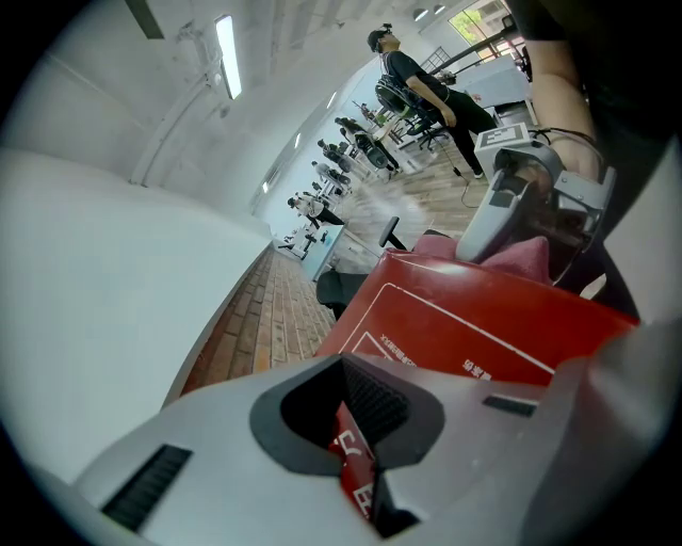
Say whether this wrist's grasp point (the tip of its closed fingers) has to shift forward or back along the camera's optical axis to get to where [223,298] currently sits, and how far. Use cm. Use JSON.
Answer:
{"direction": "forward", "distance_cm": 26.7}

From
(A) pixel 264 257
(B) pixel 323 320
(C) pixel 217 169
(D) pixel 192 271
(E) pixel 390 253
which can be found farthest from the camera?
(C) pixel 217 169

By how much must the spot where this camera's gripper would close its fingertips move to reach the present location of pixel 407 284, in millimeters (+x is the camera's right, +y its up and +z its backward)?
(43, 47, -4)

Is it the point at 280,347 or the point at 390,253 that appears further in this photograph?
the point at 280,347

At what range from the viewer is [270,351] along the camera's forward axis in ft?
1.607

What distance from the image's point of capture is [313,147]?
3.240m

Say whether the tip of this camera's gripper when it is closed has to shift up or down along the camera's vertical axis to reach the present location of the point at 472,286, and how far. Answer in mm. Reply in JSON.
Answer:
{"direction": "up", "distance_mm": 47}

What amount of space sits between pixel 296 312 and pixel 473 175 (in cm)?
254.2

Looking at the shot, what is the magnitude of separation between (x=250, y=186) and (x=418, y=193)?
3147 mm

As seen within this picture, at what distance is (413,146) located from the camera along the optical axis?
277.5 cm

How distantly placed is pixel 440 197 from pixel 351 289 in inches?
73.20

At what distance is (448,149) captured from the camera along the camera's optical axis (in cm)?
197.4

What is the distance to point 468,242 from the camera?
0.116 metres

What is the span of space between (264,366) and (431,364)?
489 millimetres

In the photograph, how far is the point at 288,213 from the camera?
3.774 m

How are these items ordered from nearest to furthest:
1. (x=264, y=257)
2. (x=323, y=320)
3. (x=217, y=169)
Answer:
(x=323, y=320)
(x=264, y=257)
(x=217, y=169)

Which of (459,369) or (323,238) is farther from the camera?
(323,238)

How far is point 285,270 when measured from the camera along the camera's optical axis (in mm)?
1771

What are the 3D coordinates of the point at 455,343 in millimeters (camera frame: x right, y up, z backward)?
(62, -37, -70)

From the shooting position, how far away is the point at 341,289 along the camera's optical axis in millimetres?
1063

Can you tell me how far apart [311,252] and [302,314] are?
5.786 feet

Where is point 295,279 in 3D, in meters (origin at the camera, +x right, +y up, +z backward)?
(-0.446, -0.050, -1.609)

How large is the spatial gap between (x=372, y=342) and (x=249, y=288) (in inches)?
35.40

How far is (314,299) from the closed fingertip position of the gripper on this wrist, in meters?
1.275

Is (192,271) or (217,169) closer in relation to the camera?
(192,271)

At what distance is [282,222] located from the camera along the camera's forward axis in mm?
3784

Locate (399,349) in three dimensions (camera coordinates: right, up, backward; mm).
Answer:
(39, -48, -94)
